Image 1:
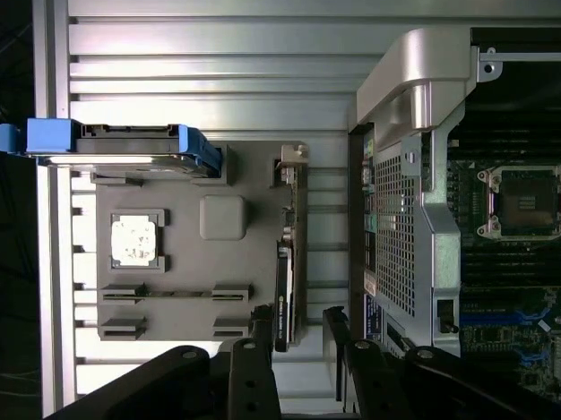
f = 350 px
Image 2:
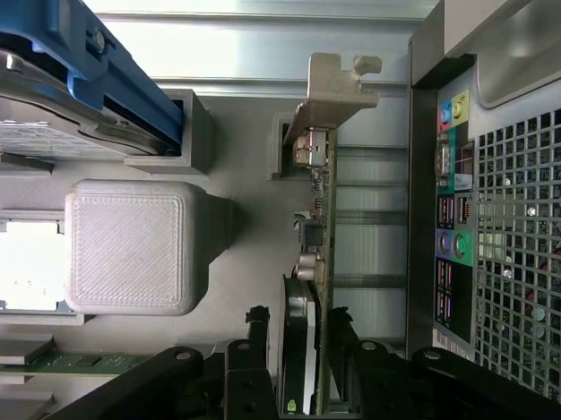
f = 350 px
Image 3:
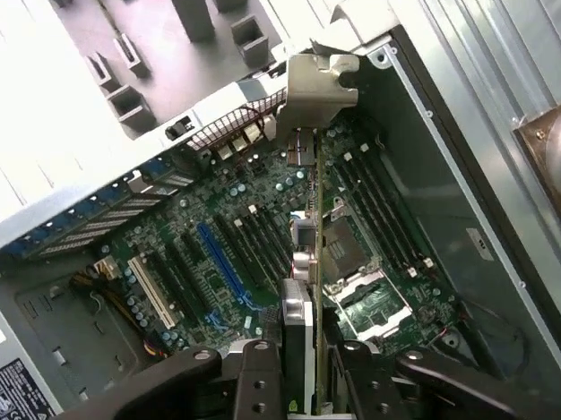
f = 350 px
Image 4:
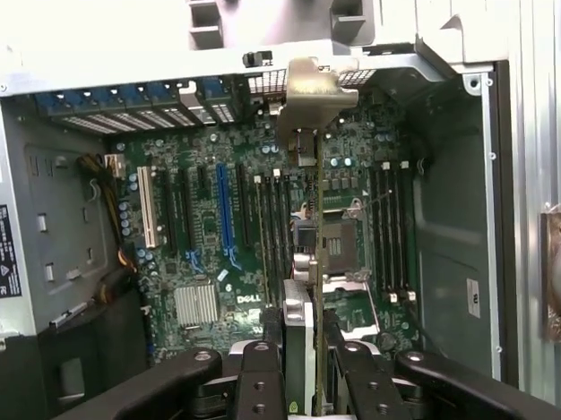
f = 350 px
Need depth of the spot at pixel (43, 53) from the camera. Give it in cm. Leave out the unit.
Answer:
38.9
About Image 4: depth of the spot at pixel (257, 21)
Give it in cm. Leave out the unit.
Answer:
39.1
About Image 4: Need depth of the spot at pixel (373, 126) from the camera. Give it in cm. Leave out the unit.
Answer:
38.6
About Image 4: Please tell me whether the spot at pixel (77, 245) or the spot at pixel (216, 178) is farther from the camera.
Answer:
spot at pixel (216, 178)
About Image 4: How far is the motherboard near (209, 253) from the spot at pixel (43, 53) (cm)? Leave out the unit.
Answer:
29.0
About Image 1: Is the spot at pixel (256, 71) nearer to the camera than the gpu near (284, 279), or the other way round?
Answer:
gpu near (284, 279)
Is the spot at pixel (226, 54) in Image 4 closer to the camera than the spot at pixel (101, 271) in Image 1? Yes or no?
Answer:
yes
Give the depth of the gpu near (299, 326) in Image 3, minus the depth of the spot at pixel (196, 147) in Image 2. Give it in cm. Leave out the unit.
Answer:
-5.7
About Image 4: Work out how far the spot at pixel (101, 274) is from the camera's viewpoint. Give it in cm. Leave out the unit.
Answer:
34.7
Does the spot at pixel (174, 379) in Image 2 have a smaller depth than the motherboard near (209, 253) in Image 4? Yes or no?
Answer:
yes
